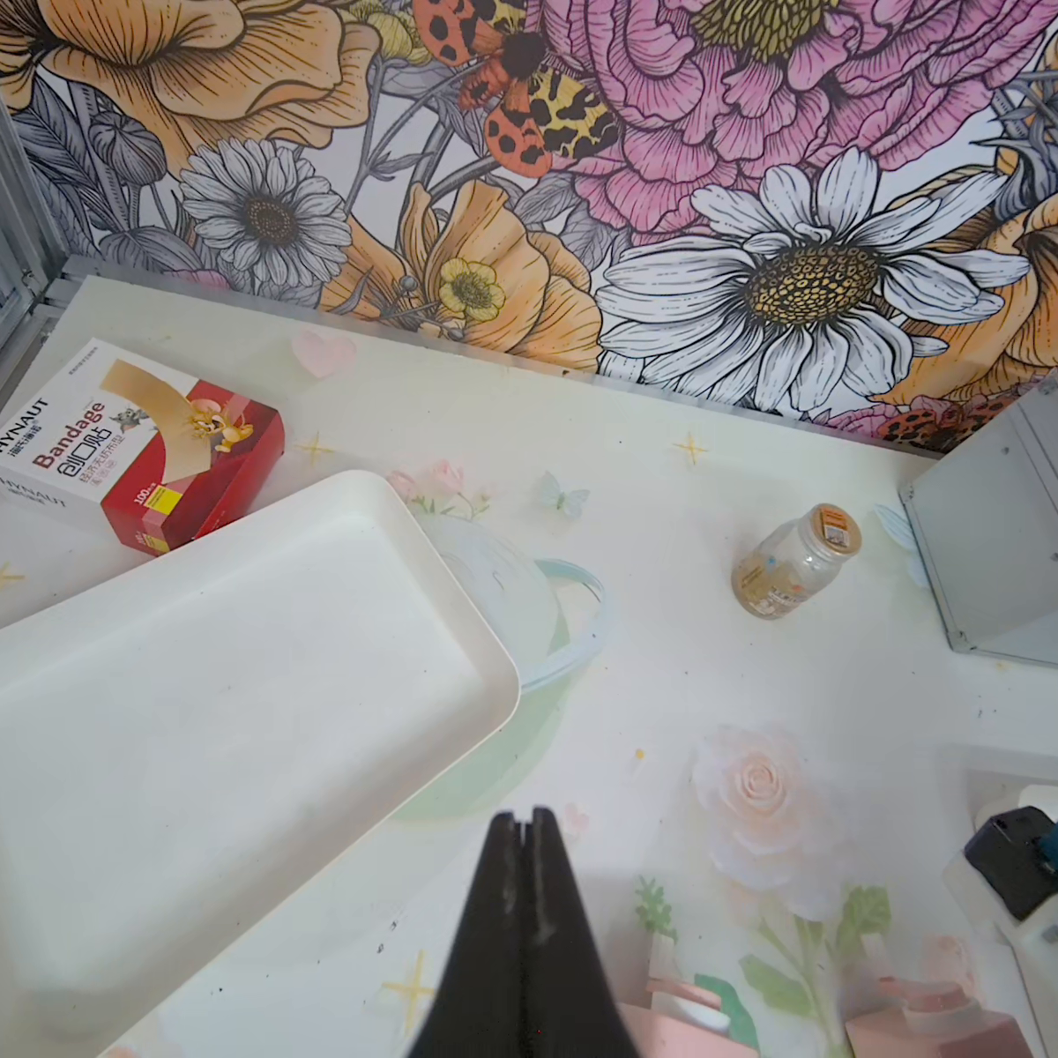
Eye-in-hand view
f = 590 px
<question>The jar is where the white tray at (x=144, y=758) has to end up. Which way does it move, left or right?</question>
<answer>Right.</answer>
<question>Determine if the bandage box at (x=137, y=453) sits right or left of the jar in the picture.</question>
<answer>Left.</answer>
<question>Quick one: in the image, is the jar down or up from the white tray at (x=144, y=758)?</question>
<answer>Up.</answer>
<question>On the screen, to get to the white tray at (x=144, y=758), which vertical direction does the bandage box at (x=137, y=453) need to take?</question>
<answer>Down.</answer>
